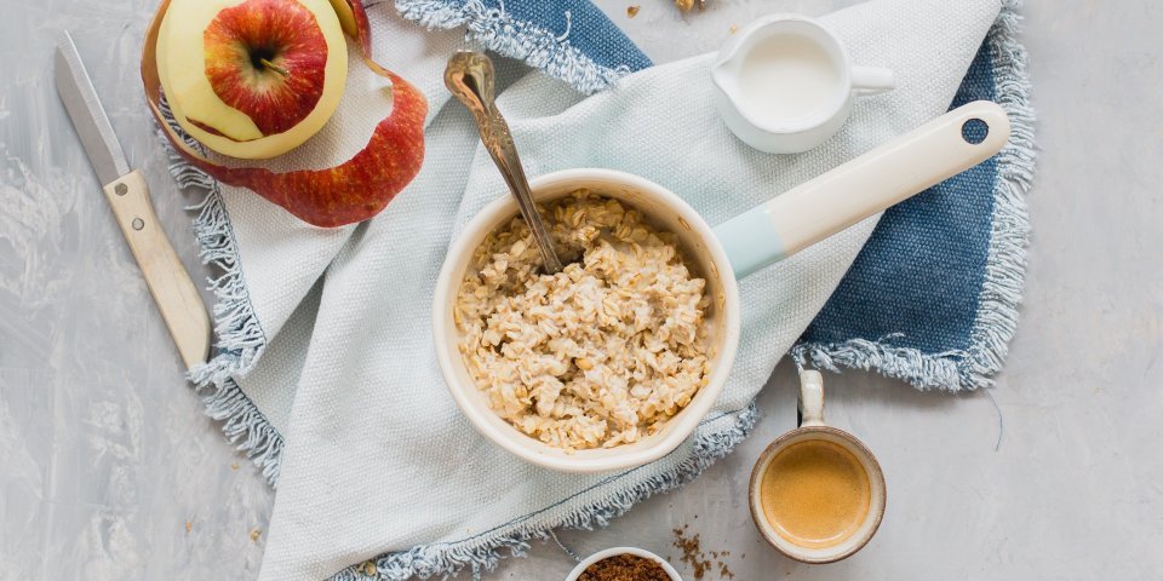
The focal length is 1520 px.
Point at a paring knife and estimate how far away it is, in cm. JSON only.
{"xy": [132, 210], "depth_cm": 83.5}
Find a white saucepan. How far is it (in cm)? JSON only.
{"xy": [714, 260], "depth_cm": 75.6}
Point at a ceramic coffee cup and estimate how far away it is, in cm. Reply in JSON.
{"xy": [817, 487], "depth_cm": 82.6}
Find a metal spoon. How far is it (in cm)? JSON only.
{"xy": [498, 138], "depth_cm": 73.3}
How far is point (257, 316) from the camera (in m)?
0.818
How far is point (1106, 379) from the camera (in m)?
0.857
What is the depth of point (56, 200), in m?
0.844
